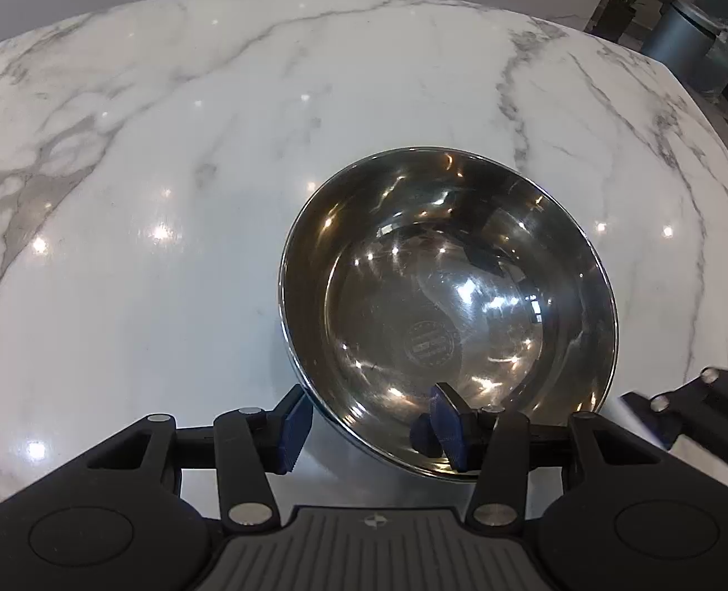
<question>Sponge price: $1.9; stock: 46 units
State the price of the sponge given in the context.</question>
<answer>$1.9</answer>
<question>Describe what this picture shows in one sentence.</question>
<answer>A black robotic gripper has one finger inside and one outside the rim of an empty, shiny metal bowl on a white marble-patterned surface with grey veins.</answer>
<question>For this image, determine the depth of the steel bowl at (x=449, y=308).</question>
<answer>The camera is 16.9 cm from the steel bowl at (x=449, y=308).</answer>
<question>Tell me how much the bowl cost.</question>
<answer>I can't tell what the bowl cost from a photo.</answer>
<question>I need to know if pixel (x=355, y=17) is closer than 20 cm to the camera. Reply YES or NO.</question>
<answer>NO</answer>
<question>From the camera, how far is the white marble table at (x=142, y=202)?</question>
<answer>Depth: 21.3 cm.</answer>
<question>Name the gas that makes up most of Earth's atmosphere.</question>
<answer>Nitrogen makes up most of Earth's atmosphere.</answer>
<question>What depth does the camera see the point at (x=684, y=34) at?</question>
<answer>Its depth is about 102.6 cm.</answer>
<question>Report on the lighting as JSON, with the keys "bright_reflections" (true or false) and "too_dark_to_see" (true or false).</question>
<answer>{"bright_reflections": true, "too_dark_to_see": false}</answer>
